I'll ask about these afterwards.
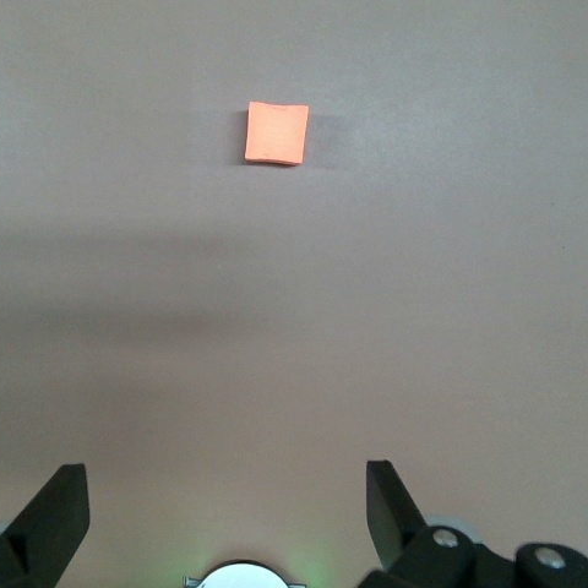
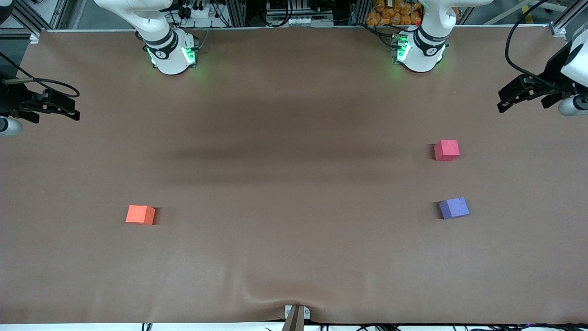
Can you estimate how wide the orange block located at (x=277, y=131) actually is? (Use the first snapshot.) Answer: Somewhere near 0.064 meters.
